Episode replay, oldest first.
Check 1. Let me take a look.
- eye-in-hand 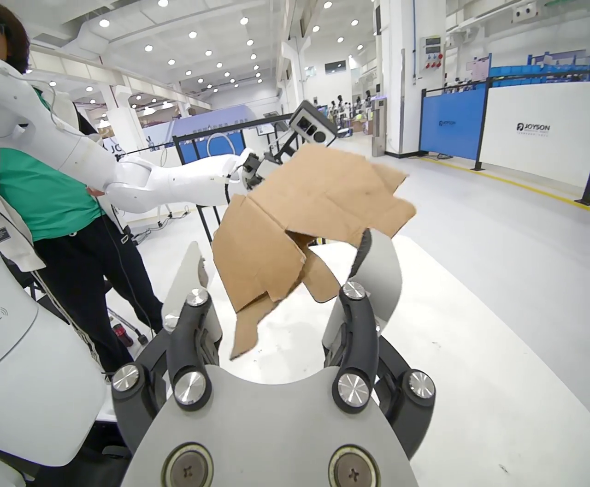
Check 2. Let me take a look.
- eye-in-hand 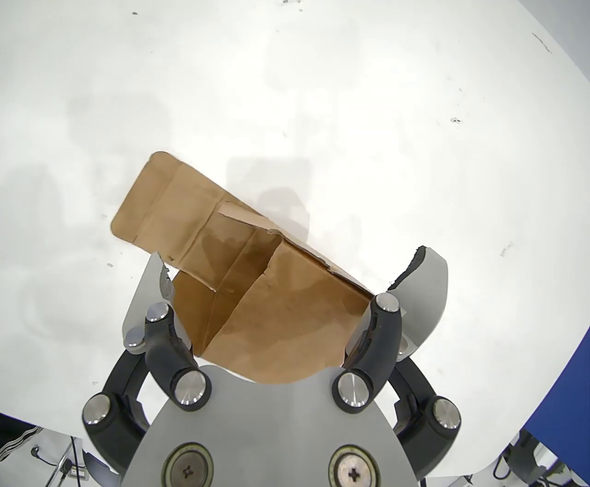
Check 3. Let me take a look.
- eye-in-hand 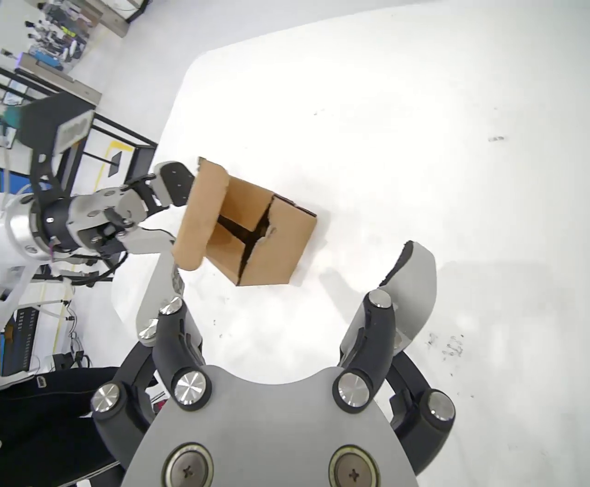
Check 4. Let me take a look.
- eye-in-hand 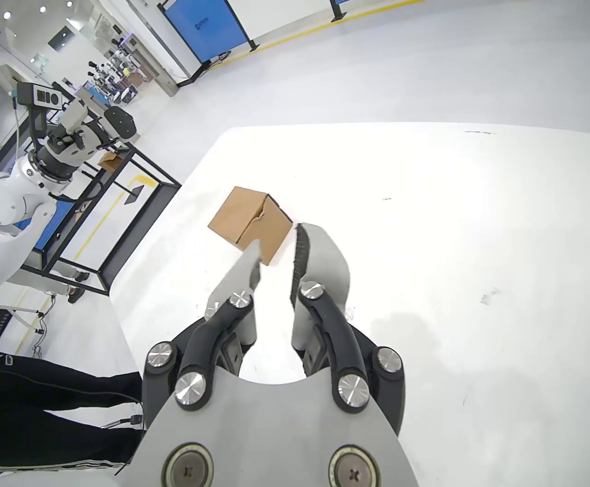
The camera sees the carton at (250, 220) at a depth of 0.31 m.
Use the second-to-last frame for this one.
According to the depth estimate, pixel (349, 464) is 0.05 m from the camera.
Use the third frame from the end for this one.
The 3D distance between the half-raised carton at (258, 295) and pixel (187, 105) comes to 0.15 m.
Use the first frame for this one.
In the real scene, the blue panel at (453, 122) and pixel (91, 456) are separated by 4.81 m, point to point.
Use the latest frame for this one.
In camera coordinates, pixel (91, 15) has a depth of 3.64 m.
